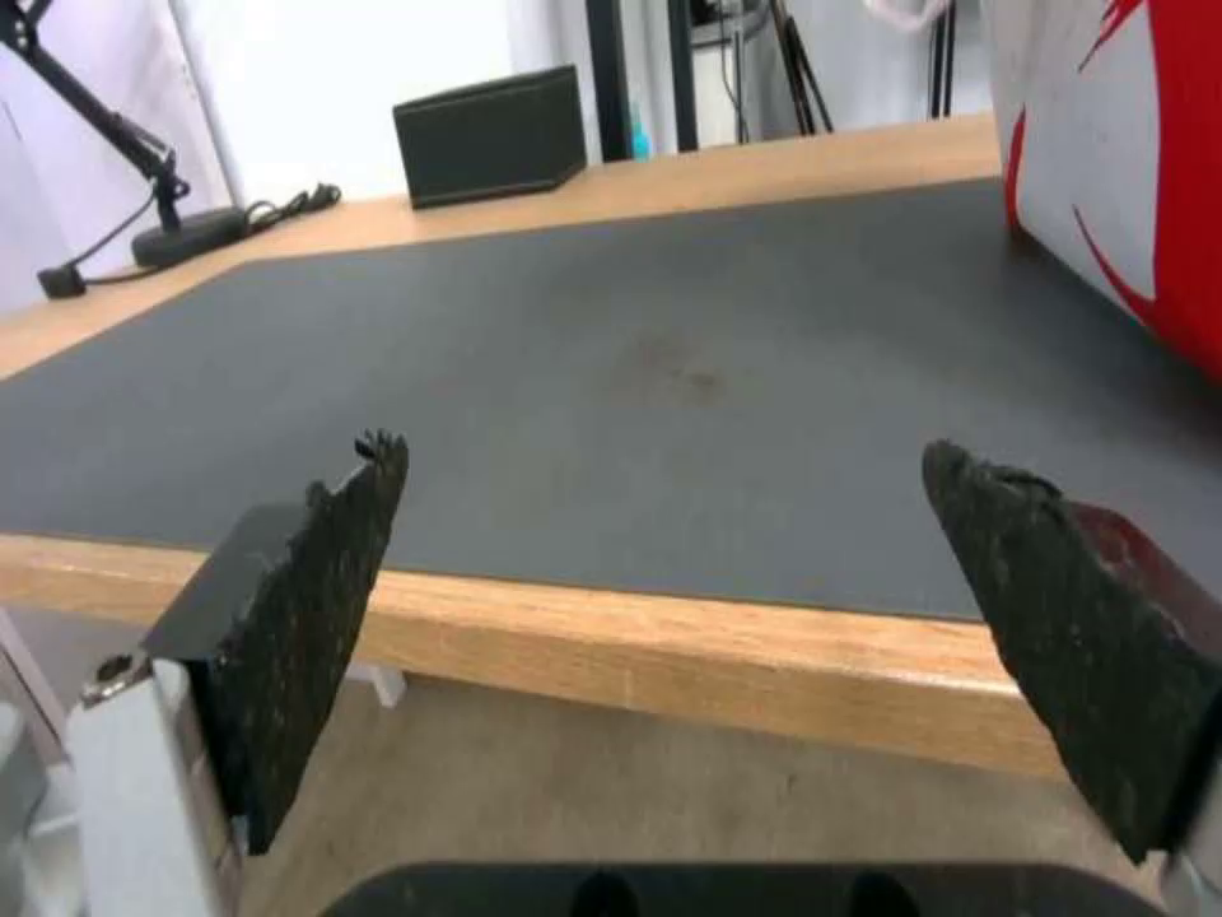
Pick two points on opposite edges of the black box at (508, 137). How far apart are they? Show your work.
Real span ≈ 22.6 cm
Opposite edges: (404, 160), (582, 122)
Span in the image = √((582 − 404)² + (160 − 122)²) = 182 px
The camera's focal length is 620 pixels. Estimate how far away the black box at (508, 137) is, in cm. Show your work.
Distance from the camera = focal length × real span ÷ span in the image = 620 × 22.6 ÷ 182 = 77.0 cm
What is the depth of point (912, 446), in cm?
25.1
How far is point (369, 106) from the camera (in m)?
0.91
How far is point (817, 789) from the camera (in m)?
1.00
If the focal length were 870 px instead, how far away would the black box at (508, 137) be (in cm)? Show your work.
Distance from the camera = focal length × real span ÷ span in the image = 870 × 22.6 ÷ 182 = 108.0 cm
